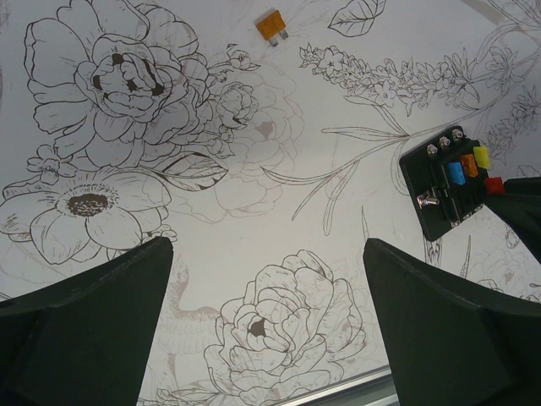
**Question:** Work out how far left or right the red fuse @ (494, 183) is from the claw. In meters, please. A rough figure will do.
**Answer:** 0.20 to the right

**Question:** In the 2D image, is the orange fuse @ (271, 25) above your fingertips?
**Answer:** yes

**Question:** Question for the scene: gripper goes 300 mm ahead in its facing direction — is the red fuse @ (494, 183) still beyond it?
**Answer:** no

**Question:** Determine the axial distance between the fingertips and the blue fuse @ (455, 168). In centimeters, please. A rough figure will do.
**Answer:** 11

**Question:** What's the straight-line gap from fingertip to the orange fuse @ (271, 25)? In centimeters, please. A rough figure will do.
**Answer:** 16

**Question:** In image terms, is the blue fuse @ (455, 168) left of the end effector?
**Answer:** no

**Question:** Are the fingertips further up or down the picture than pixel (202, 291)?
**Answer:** up

